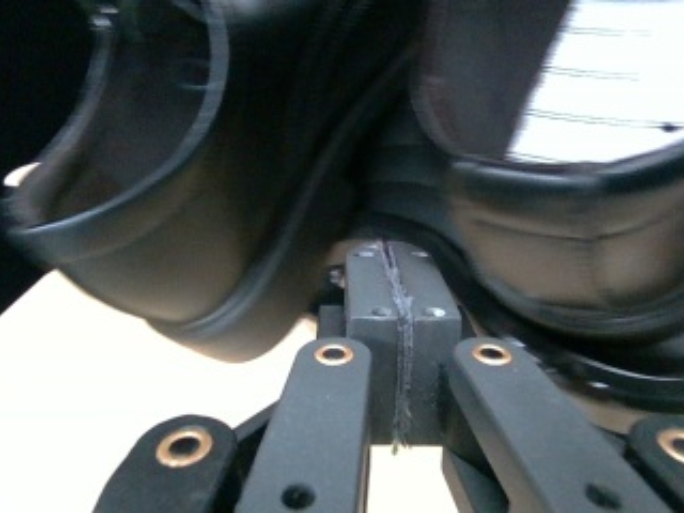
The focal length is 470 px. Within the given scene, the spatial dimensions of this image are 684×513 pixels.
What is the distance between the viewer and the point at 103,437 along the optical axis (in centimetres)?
32.7

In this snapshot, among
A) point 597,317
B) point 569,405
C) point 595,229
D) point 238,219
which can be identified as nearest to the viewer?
point 569,405

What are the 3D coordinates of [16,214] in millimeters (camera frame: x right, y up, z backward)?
(-97, 12, -138)

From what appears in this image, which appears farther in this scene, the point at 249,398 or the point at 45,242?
the point at 249,398

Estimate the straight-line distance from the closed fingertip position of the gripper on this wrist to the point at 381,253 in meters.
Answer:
0.008

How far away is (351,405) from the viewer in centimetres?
6.1

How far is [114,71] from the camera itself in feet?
0.599

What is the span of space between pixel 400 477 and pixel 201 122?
0.197 meters

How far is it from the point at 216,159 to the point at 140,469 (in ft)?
0.360

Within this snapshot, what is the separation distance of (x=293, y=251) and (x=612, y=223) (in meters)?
0.118

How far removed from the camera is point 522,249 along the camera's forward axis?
113 millimetres

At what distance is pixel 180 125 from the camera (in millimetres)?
199

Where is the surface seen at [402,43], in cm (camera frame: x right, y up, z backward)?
(2.5, 8.9, -19.2)

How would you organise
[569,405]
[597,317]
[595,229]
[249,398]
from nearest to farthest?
1. [569,405]
2. [595,229]
3. [597,317]
4. [249,398]

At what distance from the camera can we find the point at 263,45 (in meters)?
0.151

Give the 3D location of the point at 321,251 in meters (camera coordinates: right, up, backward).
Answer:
(-0.008, 0.002, -0.199)

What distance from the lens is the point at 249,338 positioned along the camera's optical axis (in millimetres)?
181

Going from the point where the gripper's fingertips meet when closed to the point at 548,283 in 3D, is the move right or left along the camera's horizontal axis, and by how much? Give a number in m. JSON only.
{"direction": "right", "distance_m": 0.044}

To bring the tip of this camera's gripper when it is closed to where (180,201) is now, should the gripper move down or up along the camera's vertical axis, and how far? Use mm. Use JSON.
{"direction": "up", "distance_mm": 23}

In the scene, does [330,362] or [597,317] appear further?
[597,317]

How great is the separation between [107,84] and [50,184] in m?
0.050

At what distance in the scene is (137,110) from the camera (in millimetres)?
191

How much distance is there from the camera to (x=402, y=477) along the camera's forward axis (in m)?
0.238

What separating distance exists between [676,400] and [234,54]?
0.162 metres

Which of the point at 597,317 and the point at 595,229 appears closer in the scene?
the point at 595,229

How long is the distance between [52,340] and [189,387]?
0.593 ft

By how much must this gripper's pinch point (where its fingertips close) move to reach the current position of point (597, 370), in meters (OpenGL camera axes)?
(0.062, -0.026, -0.018)
